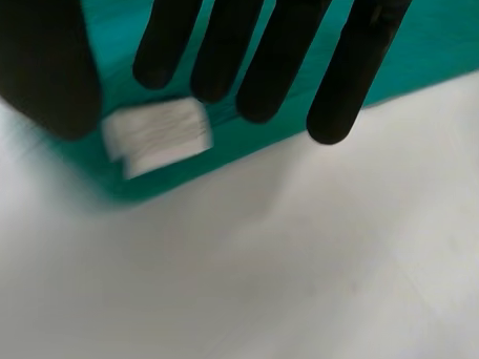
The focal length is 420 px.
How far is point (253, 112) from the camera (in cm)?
14.0
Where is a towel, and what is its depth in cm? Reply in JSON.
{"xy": [450, 20], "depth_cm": 29.9}
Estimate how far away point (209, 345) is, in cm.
16.9
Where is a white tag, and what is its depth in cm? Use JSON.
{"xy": [158, 132], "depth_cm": 18.8}
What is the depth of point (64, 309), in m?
0.16
